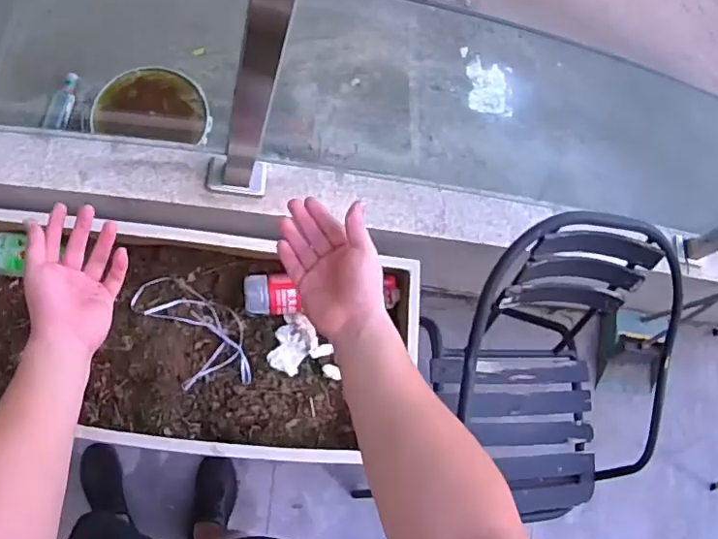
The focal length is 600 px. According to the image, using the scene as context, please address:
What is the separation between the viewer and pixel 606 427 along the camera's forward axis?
182.4 cm

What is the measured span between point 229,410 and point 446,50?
1.537 m

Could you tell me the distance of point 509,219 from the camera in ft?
4.427

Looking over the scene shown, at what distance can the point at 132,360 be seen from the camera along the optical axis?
1.182 m

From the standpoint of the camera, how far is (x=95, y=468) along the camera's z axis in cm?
131.0

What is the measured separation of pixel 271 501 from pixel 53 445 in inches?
46.21

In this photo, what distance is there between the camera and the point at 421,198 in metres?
1.280

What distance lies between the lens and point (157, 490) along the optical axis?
1387 mm

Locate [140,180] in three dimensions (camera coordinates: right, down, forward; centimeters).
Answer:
(-43.0, -17.6, 111.5)

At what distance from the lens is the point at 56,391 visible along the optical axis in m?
0.453

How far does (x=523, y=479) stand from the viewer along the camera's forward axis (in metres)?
1.262

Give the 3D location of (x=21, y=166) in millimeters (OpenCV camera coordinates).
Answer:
(-672, -209, 1047)

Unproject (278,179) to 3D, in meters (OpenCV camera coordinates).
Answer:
(-0.163, -0.183, 1.204)

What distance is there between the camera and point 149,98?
1351 mm
